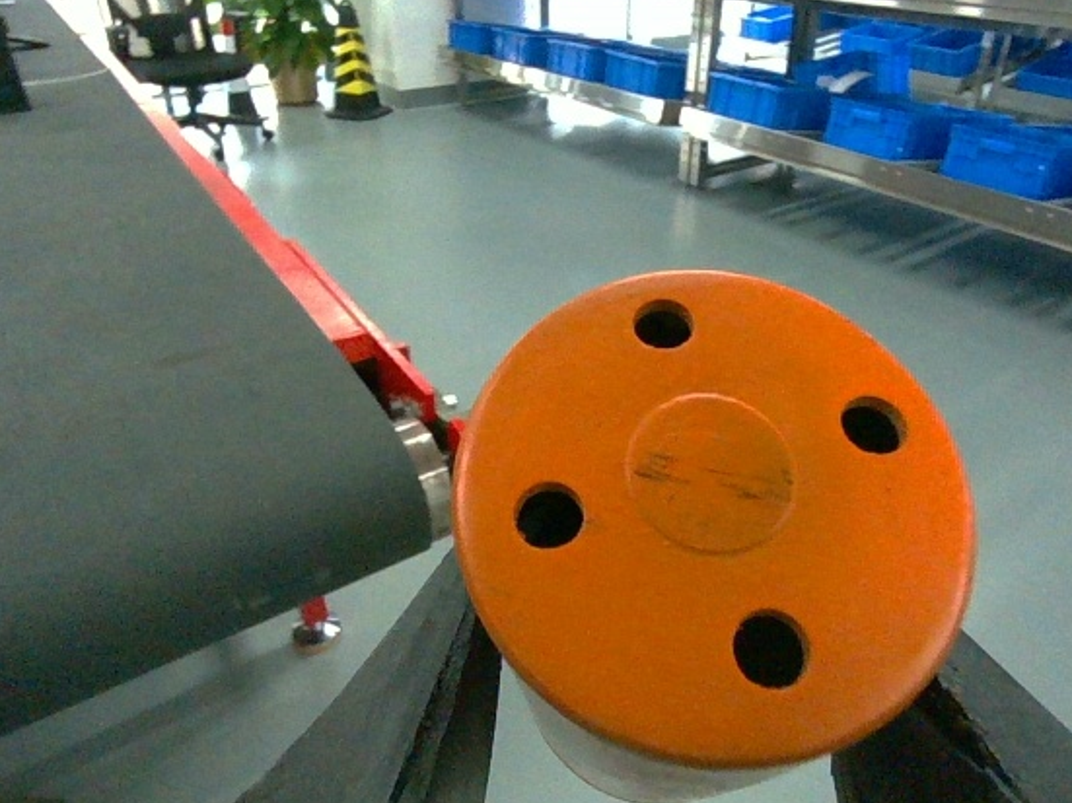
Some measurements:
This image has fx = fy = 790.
Estimate the orange cap located at (714, 502)'s real width, not how big it looks in the image.
1. 8 cm 2. 4 cm
Answer: 2
Guess how far the orange cap located at (714, 502) is from the lens.
1. 1 cm 2. 6 cm 3. 2 cm 4. 4 cm
Answer: 2
